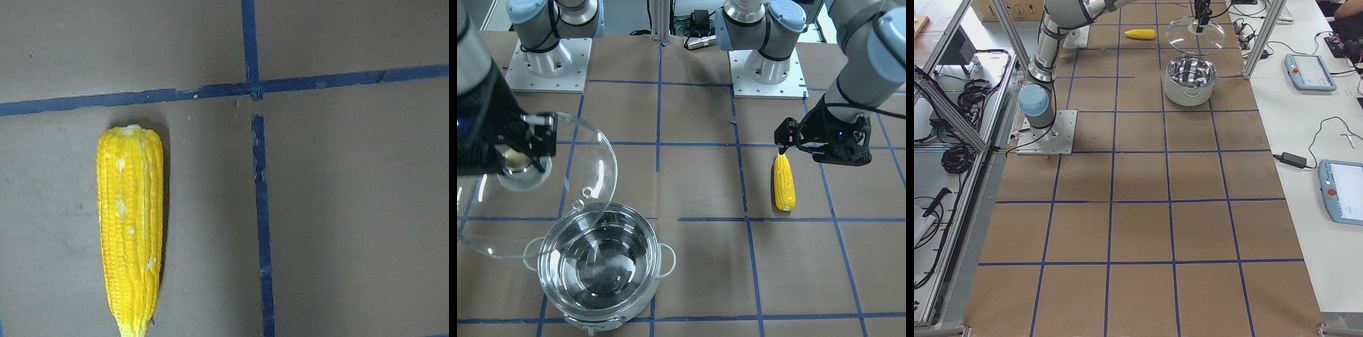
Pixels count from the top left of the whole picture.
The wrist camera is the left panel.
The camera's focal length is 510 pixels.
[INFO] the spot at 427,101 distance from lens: 424 mm
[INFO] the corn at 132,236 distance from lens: 389 mm
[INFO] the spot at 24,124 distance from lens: 398 mm
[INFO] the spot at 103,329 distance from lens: 449 mm
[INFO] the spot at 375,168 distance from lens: 434 mm
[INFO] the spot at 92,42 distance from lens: 388 mm
